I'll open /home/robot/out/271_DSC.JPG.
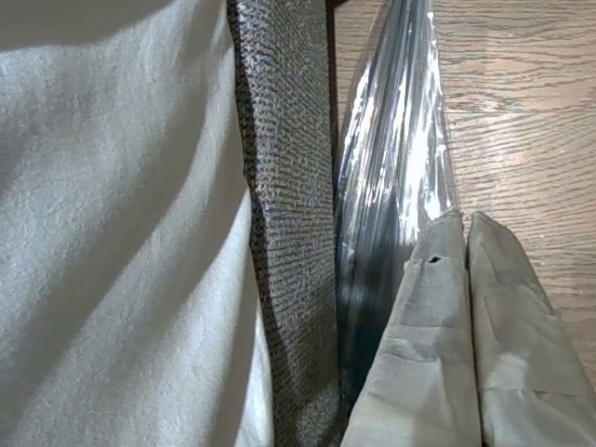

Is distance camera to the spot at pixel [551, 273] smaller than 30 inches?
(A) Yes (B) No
A
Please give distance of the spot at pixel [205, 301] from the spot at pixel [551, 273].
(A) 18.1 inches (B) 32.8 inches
A
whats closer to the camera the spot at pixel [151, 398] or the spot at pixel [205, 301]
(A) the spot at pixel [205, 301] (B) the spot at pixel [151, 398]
B
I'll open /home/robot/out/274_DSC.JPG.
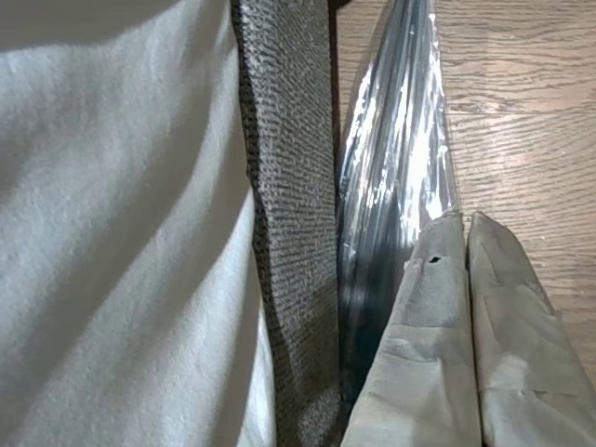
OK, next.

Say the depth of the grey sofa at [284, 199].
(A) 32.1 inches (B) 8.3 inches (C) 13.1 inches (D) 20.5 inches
C
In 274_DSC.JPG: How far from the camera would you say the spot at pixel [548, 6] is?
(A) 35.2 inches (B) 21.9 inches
B
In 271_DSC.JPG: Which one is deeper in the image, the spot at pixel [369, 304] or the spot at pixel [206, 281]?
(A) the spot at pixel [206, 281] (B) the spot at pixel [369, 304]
B
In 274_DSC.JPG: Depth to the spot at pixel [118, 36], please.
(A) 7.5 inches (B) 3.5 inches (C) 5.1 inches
A
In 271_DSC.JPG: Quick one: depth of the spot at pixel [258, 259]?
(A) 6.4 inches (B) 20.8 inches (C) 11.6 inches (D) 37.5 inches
C
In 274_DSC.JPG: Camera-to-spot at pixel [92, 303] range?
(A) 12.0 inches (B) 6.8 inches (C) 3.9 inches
B
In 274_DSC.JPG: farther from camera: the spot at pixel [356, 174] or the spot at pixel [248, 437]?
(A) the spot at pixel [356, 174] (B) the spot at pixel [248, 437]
A
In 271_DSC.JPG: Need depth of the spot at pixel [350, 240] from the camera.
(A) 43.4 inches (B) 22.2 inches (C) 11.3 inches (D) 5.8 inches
B
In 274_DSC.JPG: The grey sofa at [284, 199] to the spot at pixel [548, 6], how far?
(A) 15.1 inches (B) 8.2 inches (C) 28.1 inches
A
